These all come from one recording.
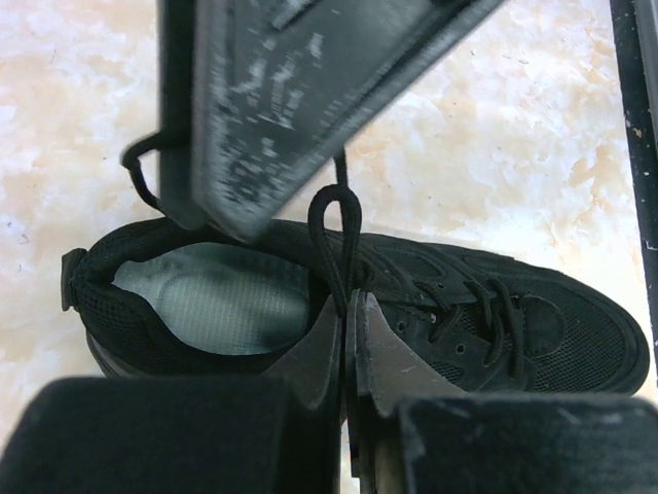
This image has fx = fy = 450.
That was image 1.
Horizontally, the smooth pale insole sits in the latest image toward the left.
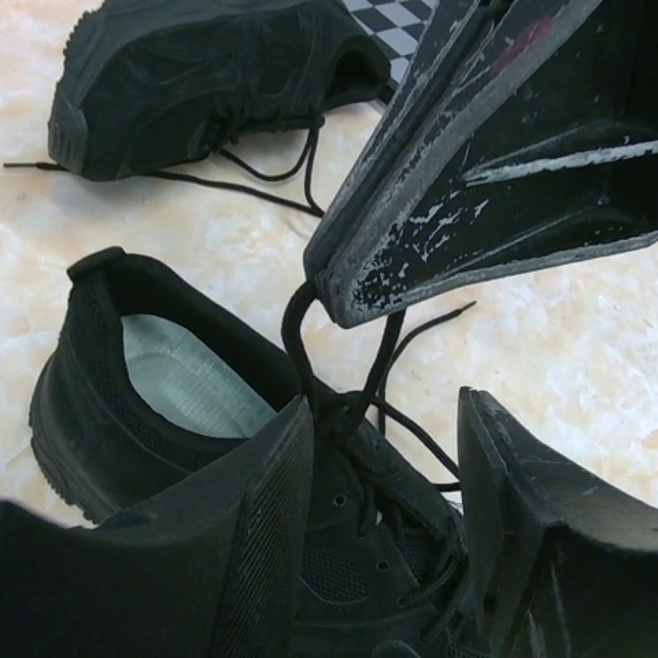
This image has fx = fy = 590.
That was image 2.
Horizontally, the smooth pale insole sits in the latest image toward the left.
